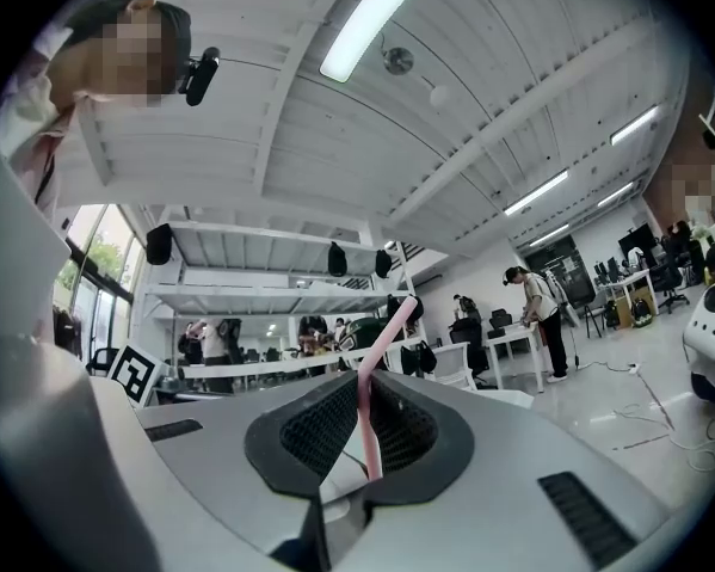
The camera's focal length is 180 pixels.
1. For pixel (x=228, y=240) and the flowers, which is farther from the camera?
Not found.
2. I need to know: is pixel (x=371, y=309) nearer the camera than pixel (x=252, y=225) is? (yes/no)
Yes.
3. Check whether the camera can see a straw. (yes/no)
Yes.
